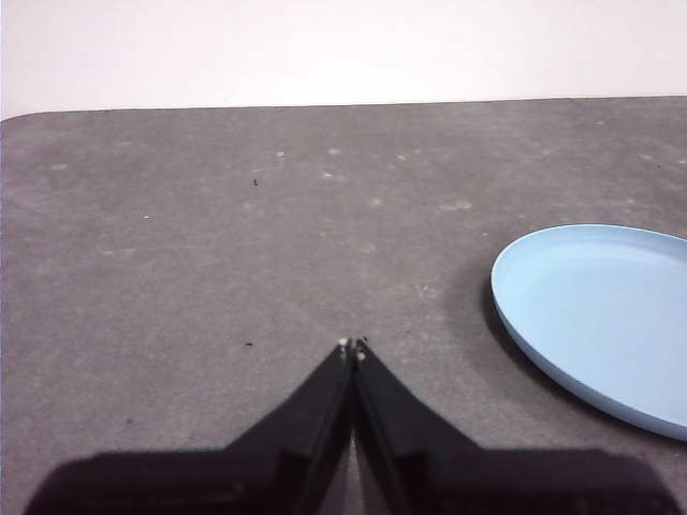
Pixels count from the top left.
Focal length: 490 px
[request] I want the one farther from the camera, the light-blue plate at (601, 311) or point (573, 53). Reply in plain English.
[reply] Between the light-blue plate at (601, 311) and point (573, 53), the more distant from the lens is point (573, 53).
